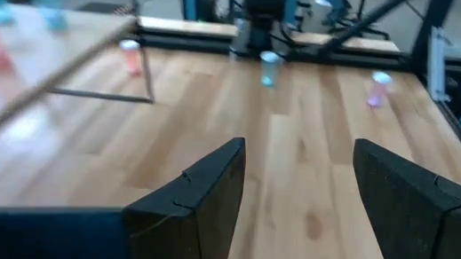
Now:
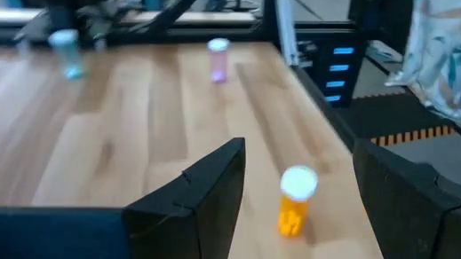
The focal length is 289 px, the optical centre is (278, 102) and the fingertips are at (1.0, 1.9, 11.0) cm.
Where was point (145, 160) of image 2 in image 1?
[327, 160]
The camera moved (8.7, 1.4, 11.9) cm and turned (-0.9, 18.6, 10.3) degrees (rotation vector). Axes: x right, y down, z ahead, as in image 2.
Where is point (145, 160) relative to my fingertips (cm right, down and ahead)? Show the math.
In image 1: (327, 160)
Lens distortion: small
With the camera's turn undone = (327, 160) rotated by (0.9, -18.6, -10.3) degrees = (242, 154)
Disparity in x = 242 - 145 = 97 px
Pixels from centre = 242 - 278 = -36 px
Depth = (focal length * move right - pixels from centre * move ahead) / disparity = (289 * 8.7 - (-36) * 11.9) / 97 = (2514.3 - (-428.4)) / 97 = 2942.7 / 97 = 30.3 cm
Right of the camera ≈ -14.1 cm
Down from the camera ≈ 6.2 cm
From the fingertips = (right, down, depth) - fingertips = (-14.1, 6.2, 30.3) - (1.0, 1.9, 11.0) = (-15.1, 4.3, 19.3) cm
Between the fingers? no
